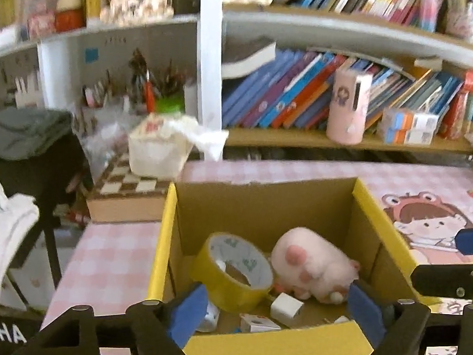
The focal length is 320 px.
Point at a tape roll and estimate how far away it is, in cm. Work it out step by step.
Location: (222, 251)
Endpoints: (198, 253), (266, 295)
Apparent size = sqrt((266 - 198)**2 + (295 - 253)**2) = 80 px
Physical size ~ 8.6 cm
Depth = focal length * physical size / apparent size = 320 * 8.6 / 80 = 34.4 cm
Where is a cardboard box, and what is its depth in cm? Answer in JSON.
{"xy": [341, 210], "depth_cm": 42.2}
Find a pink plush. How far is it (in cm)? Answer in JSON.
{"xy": [308, 264], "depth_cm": 34.5}
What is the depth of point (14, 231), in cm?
39.7
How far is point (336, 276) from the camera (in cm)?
35.1
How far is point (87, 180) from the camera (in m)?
0.846
